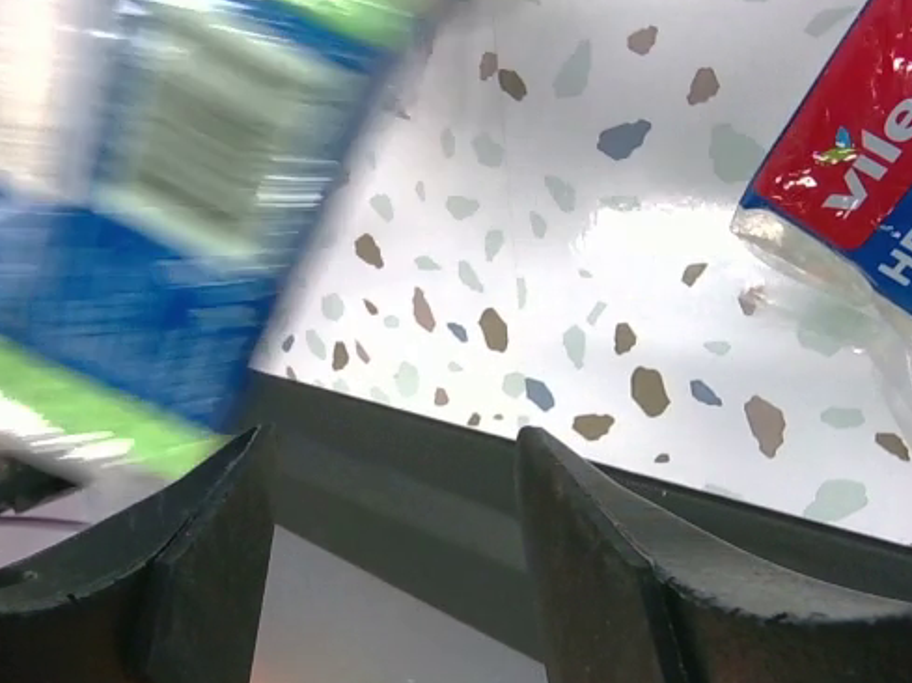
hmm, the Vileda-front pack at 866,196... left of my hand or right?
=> Right for the Vileda-front pack at 866,196.
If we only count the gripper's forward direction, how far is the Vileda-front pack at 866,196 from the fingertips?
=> 0.030 m forward.
